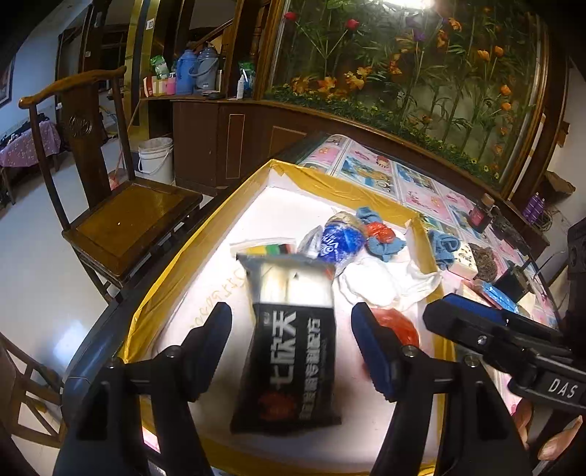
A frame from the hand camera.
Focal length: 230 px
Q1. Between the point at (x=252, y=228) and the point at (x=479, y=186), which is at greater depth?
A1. point at (x=479, y=186)

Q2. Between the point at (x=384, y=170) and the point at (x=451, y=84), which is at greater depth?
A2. point at (x=451, y=84)

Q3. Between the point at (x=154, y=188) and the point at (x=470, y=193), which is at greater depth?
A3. point at (x=470, y=193)

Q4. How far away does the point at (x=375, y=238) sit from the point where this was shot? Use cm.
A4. 25.3

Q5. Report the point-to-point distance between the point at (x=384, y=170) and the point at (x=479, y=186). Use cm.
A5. 110.8

